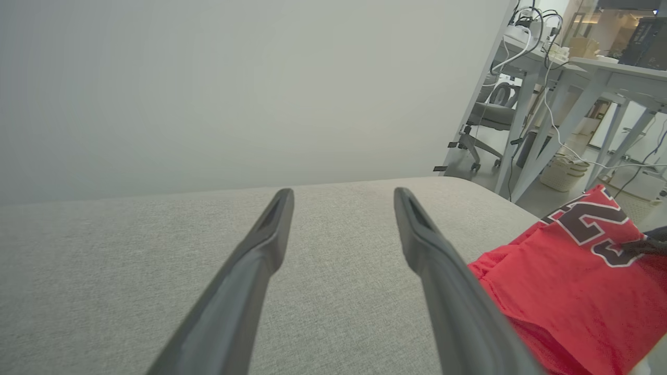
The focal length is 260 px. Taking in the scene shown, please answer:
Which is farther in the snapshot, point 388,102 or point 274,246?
point 388,102

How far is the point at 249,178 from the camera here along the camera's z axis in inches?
24.75

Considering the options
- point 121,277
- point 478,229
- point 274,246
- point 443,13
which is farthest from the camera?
point 443,13

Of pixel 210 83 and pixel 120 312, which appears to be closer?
pixel 120 312

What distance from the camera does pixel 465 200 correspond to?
0.511 meters

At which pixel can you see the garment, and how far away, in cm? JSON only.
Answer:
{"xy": [573, 292], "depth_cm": 26.0}

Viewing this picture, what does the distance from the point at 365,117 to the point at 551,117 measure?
2.804ft

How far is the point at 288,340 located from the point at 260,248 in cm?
16.6

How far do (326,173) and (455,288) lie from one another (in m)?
0.649

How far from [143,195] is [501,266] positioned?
0.677m

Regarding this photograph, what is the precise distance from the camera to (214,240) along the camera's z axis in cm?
28.1

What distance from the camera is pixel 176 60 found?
46.0 centimetres

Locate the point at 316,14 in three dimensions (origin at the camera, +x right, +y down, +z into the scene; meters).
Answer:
(-0.033, -0.332, 0.509)

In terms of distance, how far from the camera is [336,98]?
615mm

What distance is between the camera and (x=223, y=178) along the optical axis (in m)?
0.602

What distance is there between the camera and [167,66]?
0.459 meters

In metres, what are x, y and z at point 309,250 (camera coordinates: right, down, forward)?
(-0.027, 0.083, 0.293)

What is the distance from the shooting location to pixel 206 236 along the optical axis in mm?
285
